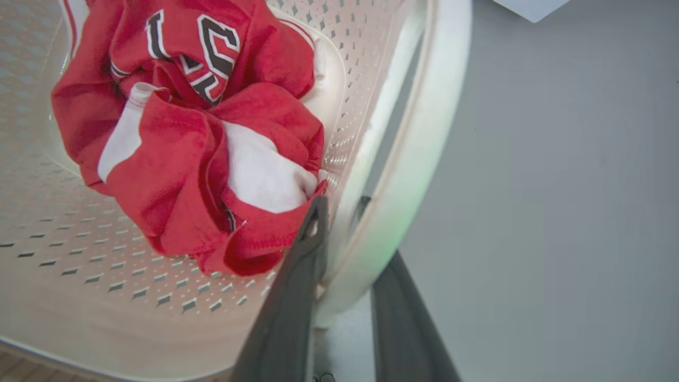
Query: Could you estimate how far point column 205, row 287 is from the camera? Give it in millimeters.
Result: 162
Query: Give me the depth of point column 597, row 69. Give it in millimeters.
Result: 439
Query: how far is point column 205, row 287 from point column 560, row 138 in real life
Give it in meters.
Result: 0.566
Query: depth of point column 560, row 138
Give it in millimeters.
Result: 439
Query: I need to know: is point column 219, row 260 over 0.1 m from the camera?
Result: Yes.
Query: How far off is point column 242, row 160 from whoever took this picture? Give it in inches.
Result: 6.0
